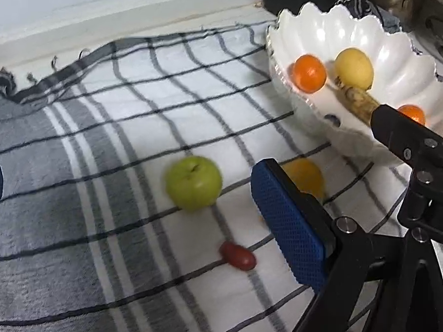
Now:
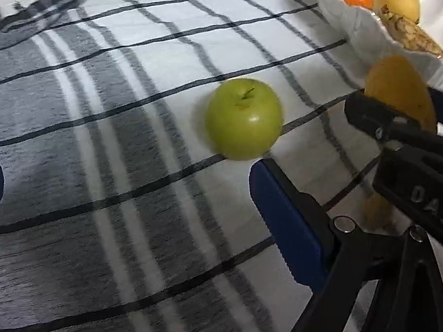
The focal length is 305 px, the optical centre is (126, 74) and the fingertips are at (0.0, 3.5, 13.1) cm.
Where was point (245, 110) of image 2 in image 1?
[192, 179]
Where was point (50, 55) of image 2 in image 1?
[58, 125]
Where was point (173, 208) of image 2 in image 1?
[143, 242]
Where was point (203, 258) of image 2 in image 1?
[161, 275]
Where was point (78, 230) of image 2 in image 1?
[78, 254]
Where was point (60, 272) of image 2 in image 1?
[65, 282]
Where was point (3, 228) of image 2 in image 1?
[27, 252]
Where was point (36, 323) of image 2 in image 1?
[48, 316]
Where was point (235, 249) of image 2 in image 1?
[183, 270]
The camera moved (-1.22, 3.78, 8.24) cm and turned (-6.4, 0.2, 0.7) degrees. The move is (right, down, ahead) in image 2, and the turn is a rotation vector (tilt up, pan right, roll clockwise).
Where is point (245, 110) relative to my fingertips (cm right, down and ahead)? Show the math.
In image 1: (192, 179)
Lens distortion: small
Without the rotation = (192, 179) rotated by (6.4, -0.2, -0.7) degrees = (190, 141)
Disparity in x = 190 - 245 = -55 px
Pixels from centre = 190 - 126 = 64 px
Depth = (focal length * move right - pixels from centre * move ahead) / disparity = (305 * (-1.22) - 64 * 8.24) / (-55) = (-372.1 - 527.36) / (-55) = -899.46 / (-55) = 16.4 cm
Right of the camera ~ 6.8 cm
Down from the camera ~ 2.0 cm
Offset = (right, down, depth) - fingertips = (6.8, 2.0, 16.4) - (0.0, 3.5, 13.1) = (6.8, -1.5, 3.3) cm
Between the fingers? no
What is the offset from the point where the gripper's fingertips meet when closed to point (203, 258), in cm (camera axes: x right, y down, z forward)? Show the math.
In image 1: (161, 275)
Lens distortion: too large to triangulate
Depth ~ 13.7 cm
Right of the camera ~ 4.1 cm
Down from the camera ~ 9.8 cm
Offset = (right, down, depth) - fingertips = (4.1, 9.8, 13.7) - (0.0, 3.5, 13.1) = (4.1, 6.3, 0.6) cm
Between the fingers? no
